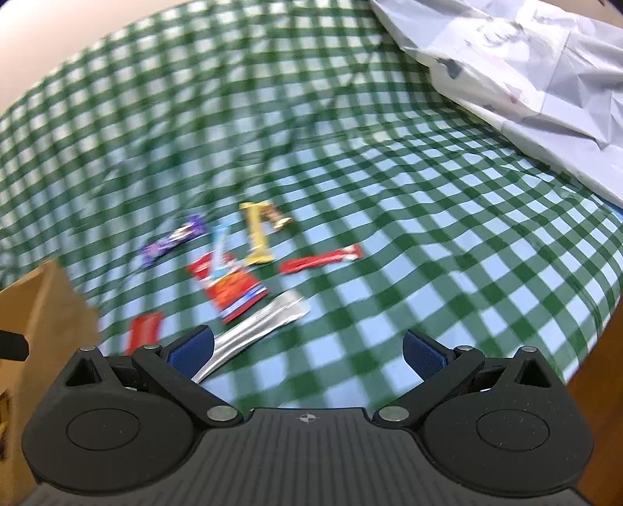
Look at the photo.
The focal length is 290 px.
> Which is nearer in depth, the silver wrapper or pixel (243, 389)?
Going with pixel (243, 389).
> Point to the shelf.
I don't see any shelf in this image.
